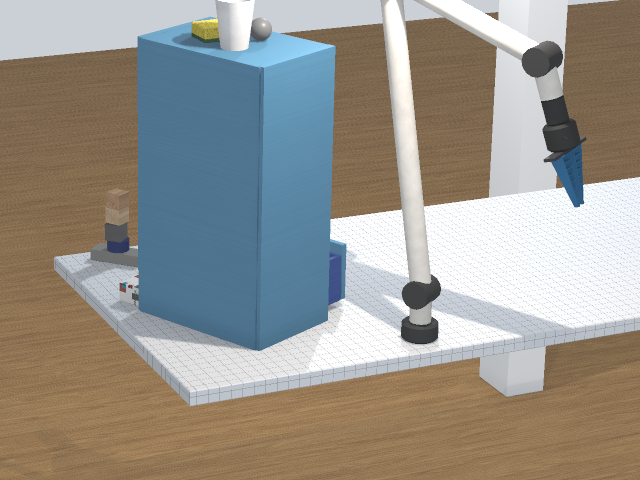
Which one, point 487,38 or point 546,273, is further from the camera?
point 546,273

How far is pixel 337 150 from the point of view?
312.51 inches

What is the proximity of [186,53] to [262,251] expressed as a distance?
38.7 centimetres

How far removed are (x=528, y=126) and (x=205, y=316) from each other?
67.15 inches

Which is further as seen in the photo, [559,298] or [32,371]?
[32,371]

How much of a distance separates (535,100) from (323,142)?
161.6 centimetres

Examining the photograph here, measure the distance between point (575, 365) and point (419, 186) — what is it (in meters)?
2.13

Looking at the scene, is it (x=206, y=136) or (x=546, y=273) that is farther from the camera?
(x=546, y=273)

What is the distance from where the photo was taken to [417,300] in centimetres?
419.8

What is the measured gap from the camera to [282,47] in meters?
4.12

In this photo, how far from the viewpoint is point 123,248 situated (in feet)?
15.01

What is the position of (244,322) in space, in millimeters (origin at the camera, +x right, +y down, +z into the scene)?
(-140, 153, 4175)

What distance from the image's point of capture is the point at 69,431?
5.70 m

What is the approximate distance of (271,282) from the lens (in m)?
4.15

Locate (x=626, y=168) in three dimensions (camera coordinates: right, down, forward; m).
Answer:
(1.068, -0.249, 7.827)

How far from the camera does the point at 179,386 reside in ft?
13.25

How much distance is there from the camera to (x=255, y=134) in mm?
4036
